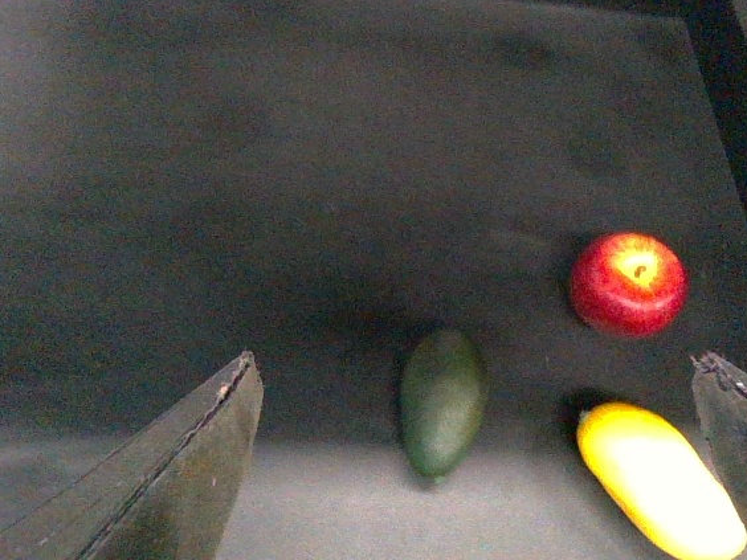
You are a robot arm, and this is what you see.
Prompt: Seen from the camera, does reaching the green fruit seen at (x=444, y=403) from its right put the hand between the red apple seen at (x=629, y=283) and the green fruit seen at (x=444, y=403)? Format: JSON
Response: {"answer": "yes"}

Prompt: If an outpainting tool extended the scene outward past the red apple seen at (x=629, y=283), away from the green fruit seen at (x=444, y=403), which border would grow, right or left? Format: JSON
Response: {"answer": "right"}

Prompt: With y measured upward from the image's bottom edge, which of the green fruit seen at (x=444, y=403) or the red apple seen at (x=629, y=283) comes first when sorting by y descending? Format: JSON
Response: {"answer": "the red apple"}

